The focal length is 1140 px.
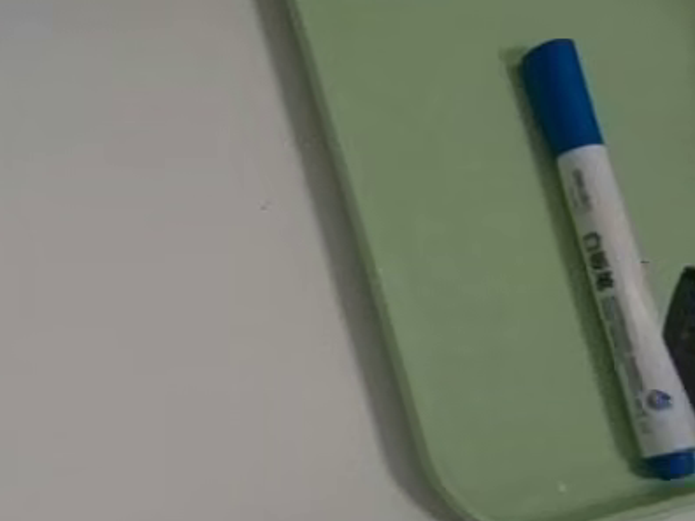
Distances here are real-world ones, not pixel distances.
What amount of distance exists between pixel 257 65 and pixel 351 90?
1.25 inches

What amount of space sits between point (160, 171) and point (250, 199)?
0.096 feet

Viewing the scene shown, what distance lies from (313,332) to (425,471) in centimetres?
5.4

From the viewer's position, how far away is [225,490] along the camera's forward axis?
1.068 ft

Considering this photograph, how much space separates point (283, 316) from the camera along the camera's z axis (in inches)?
13.73

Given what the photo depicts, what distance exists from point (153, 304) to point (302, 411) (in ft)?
0.181

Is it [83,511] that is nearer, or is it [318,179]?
[83,511]

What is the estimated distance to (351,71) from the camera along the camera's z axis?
1.248 feet

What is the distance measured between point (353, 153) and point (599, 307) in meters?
0.092

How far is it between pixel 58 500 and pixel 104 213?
8.9 centimetres

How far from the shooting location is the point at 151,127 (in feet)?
1.166

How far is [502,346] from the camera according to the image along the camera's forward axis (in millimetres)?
365

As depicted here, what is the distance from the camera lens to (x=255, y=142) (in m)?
0.364

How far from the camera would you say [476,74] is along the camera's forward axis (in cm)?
39.4

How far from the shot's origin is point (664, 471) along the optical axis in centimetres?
35.7

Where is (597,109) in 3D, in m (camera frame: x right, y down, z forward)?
(0.082, -0.050, 0.405)

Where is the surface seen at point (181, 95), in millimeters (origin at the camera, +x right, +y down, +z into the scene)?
(-54, -52, 362)

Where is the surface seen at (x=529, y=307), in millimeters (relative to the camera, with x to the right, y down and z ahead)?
(55, 16, 372)

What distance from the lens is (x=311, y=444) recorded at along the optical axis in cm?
33.8
